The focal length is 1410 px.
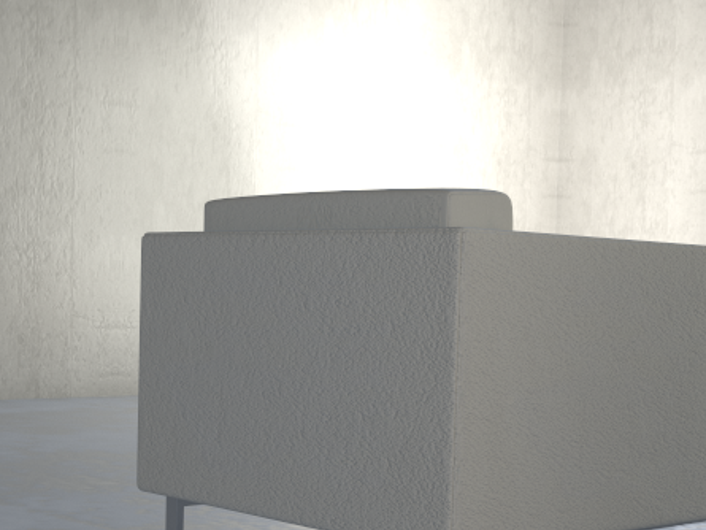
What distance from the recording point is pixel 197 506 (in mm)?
3201

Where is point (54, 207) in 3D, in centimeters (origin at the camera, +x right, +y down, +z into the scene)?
(-129, -25, 614)

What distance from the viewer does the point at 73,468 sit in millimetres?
3804

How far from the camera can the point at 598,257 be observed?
2030 mm

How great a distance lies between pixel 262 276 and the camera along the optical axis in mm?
2141

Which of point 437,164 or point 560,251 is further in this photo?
point 437,164

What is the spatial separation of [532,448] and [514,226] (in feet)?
20.6

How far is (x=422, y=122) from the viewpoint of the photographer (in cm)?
764

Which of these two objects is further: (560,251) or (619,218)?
(619,218)

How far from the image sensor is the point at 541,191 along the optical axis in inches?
327

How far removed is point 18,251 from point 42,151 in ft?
1.45

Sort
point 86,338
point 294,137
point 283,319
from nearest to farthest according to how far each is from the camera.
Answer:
point 283,319 → point 86,338 → point 294,137

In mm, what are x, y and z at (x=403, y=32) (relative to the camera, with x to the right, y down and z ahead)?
(269, -1216, 7539)

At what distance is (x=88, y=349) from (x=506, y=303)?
457cm

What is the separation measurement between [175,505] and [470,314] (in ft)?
2.41

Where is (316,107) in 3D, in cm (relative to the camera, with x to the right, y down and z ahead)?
(-18, -78, 713)

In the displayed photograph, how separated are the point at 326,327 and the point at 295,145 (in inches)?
200

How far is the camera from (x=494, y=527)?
6.19 ft

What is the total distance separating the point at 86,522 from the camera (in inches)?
116

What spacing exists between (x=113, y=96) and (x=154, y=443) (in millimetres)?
4194

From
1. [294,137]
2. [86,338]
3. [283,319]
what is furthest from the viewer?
[294,137]

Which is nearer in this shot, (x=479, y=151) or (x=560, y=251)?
(x=560, y=251)

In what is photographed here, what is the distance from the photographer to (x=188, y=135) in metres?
6.61
